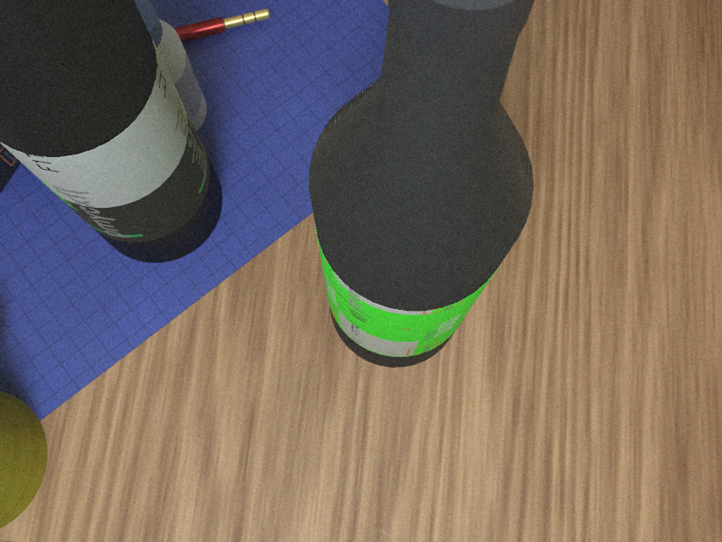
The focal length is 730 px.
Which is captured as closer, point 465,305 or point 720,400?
point 465,305

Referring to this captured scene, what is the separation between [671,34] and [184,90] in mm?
311

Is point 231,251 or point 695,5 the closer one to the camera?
point 231,251

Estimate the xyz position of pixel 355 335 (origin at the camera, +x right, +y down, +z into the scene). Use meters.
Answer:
(-0.003, 0.032, 0.363)

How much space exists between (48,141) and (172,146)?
0.068m

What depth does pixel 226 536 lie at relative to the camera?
1.290 ft

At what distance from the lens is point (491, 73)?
160mm

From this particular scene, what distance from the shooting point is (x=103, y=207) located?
1.122ft

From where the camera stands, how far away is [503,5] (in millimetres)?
134

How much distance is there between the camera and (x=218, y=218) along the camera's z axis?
17.26 inches

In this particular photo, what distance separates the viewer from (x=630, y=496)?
15.71 inches

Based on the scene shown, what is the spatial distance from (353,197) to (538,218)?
9.69 inches

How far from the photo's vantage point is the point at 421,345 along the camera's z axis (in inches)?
13.85

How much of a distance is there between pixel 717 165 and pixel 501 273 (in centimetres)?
15.2

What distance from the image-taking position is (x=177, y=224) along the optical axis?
1.281ft

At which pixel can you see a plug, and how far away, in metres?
(218, 25), 0.465 metres

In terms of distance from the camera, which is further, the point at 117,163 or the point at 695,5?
the point at 695,5

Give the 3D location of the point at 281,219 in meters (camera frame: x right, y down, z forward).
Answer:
(-0.048, -0.031, 0.440)
